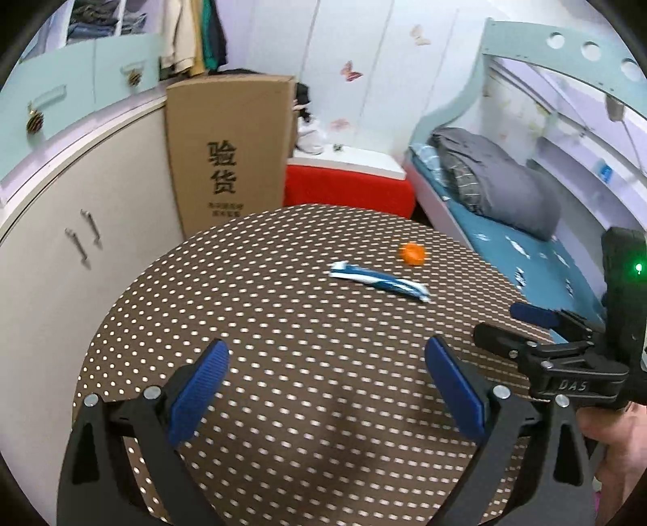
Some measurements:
As far as I can tell, pixel <249, 350> is 18.4 centimeters from the camera.
The photo places pixel <199, 327> at a depth of 18.7 centimeters.
From pixel <258, 196> to pixel <343, 345> it is 84.8 centimeters.
Comparing how far pixel <258, 196> and pixel <345, 211> are from the camera, the farther is pixel <258, 196>.
